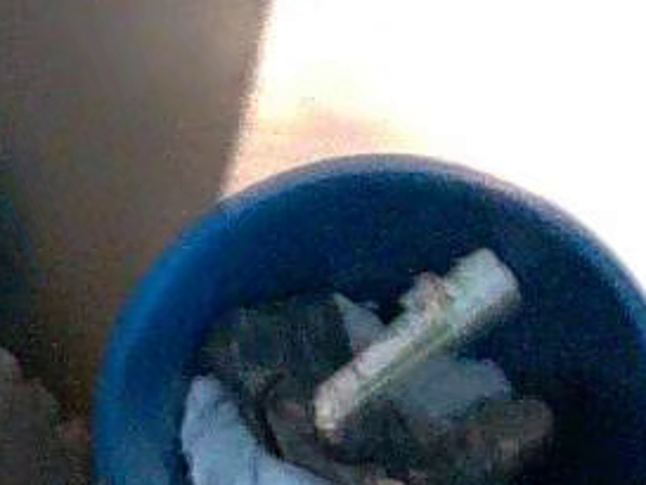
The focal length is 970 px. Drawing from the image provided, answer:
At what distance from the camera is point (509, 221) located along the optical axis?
540 mm

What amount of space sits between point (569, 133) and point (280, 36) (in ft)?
0.869

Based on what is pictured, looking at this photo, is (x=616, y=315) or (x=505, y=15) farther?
(x=505, y=15)

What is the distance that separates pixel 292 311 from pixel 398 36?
38.0 cm

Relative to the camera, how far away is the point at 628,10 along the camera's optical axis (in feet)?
2.994

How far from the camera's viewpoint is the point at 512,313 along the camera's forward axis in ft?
1.898

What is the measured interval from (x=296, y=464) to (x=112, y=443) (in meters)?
0.135

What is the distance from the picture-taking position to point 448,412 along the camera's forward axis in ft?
1.925

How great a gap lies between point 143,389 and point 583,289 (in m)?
0.236

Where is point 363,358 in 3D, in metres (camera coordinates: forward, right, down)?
(0.578, 0.023, 0.069)

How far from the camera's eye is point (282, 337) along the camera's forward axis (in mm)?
591

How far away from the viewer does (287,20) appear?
0.917 m

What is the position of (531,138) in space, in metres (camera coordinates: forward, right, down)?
(0.855, 0.169, -0.083)

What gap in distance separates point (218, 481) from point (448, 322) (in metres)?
0.165

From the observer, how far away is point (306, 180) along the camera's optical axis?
1.769 ft

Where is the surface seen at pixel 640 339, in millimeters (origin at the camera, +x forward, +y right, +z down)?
(493, 151, 49)

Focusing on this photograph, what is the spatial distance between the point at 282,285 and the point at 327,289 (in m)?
0.033

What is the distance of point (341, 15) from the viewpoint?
91.8cm

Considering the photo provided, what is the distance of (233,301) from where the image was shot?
587 mm
